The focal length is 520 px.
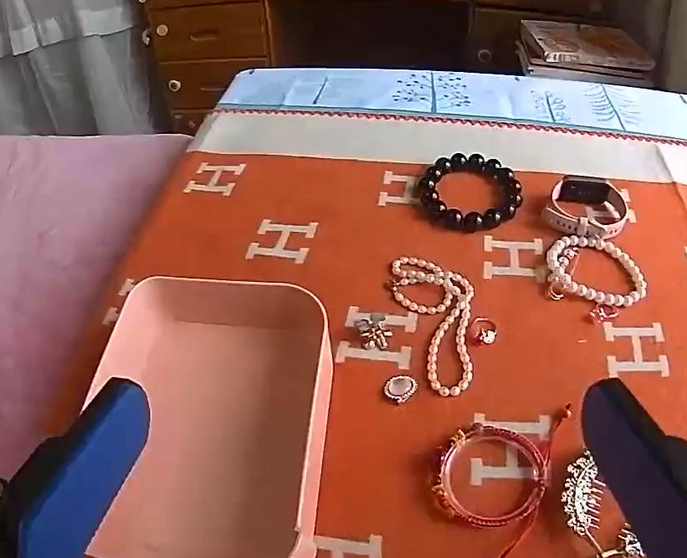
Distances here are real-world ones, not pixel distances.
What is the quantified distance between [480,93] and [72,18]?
3.705ft

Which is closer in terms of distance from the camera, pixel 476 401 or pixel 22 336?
pixel 476 401

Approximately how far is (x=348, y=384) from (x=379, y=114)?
1.010ft

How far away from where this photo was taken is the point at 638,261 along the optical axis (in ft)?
1.16

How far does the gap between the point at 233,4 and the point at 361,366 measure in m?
1.12

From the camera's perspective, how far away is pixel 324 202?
0.42 m

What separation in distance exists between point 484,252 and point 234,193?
21.6 centimetres

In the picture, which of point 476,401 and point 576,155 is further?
point 576,155

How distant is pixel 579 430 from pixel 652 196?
0.819 feet

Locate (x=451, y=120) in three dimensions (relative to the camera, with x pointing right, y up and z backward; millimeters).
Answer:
(109, 158, -492)

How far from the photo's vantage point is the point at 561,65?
833mm

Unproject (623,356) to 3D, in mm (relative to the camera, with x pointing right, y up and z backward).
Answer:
(184, -56, -301)

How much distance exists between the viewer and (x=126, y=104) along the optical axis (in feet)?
4.39

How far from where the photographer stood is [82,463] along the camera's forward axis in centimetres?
8.3

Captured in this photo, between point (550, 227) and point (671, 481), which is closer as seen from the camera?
point (671, 481)

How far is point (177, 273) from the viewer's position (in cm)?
38.0

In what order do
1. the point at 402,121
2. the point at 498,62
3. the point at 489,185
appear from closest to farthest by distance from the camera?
the point at 489,185, the point at 402,121, the point at 498,62

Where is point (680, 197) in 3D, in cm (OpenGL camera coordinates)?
(31.1, 6.8, -39.7)

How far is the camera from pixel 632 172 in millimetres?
424

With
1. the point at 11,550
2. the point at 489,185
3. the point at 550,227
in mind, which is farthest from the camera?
the point at 489,185

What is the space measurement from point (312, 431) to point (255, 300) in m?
0.10

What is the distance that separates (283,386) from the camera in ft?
1.00

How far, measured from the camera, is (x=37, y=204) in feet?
2.15
